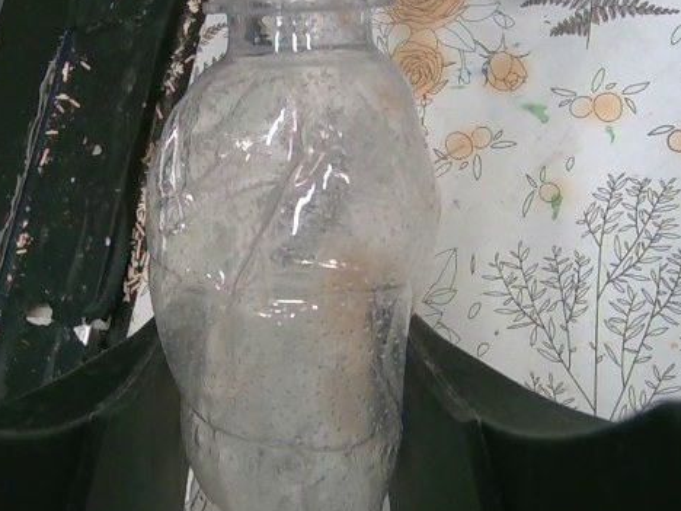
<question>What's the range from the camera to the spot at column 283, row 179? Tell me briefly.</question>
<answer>0.086 m.</answer>
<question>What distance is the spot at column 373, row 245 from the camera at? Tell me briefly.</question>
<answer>Approximately 0.089 m.</answer>
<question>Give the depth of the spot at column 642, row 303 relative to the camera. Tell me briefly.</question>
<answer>Around 0.224 m.</answer>
